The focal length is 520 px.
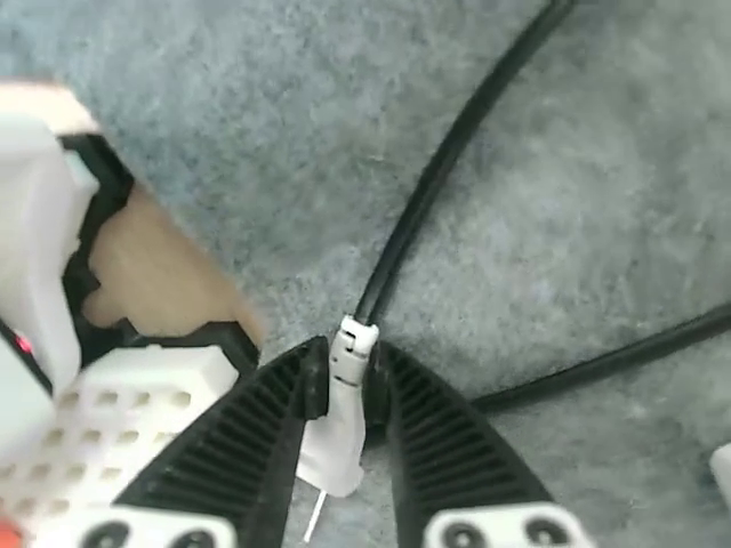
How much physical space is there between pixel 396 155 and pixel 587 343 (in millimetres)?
65

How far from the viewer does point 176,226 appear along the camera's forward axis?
13.1 centimetres

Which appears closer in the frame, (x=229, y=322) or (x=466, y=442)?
(x=466, y=442)

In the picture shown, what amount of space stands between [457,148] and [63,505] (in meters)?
0.130

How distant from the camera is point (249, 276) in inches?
5.18

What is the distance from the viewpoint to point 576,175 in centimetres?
11.8

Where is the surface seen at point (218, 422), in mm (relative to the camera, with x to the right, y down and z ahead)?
(-26, 28, 96)

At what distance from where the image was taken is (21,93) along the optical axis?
12.5 centimetres

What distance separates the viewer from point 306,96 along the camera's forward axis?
11.9 centimetres

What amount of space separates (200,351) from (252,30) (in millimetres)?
77

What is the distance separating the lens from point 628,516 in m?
0.138

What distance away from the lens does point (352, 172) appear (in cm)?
12.2

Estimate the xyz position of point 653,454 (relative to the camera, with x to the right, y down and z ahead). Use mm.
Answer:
(75, 48, 133)

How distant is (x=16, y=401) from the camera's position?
95 millimetres

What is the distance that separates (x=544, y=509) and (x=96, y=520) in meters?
0.065

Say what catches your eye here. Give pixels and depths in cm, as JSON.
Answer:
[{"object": "white two-prong plug", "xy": [340, 428], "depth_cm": 12.4}]

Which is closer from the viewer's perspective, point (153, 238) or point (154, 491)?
point (154, 491)

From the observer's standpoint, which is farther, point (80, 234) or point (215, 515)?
point (80, 234)
